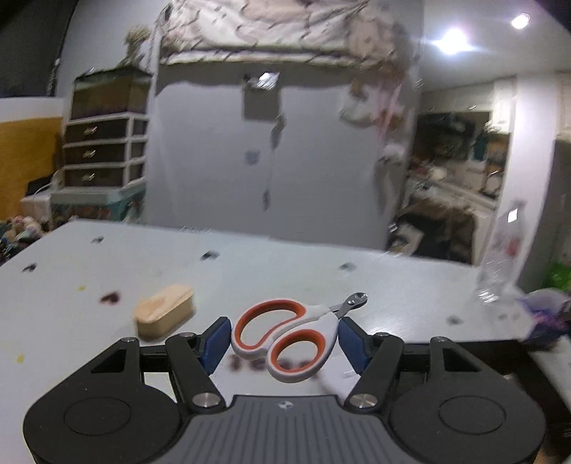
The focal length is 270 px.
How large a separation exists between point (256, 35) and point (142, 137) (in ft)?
2.009

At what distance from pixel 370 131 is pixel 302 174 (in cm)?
34.5

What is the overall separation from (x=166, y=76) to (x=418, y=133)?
10.023 feet

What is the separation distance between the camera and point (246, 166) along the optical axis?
1.037 metres

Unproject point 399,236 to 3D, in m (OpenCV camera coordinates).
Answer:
(0.517, -0.111, 1.129)

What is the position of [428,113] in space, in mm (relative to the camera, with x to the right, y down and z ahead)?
(1673, -1711, 2428)

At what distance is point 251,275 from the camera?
42.5cm

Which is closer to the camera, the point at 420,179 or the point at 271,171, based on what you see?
the point at 271,171

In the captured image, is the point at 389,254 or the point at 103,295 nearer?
the point at 103,295

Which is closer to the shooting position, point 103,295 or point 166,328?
point 166,328

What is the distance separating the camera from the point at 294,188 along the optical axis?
1.080 metres

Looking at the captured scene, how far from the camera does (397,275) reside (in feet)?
1.639

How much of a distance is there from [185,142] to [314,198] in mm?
596

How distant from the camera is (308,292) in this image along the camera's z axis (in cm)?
40.0

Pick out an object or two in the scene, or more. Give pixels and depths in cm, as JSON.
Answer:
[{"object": "white table", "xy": [249, 281], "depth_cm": 40.5}, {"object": "wooden block", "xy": [164, 314], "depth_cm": 26.7}]

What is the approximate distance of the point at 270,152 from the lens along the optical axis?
1015mm

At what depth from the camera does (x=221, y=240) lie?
1.747ft

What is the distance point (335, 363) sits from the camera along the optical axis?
272 millimetres
